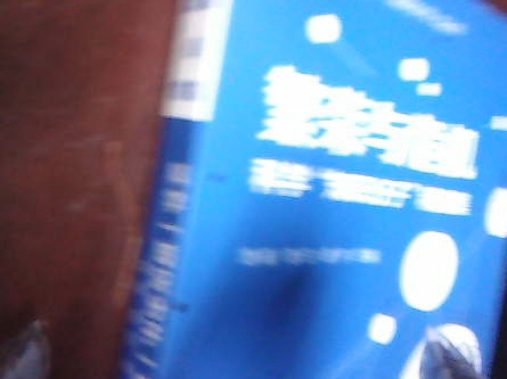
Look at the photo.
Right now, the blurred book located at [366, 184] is 7cm from the gripper tips.
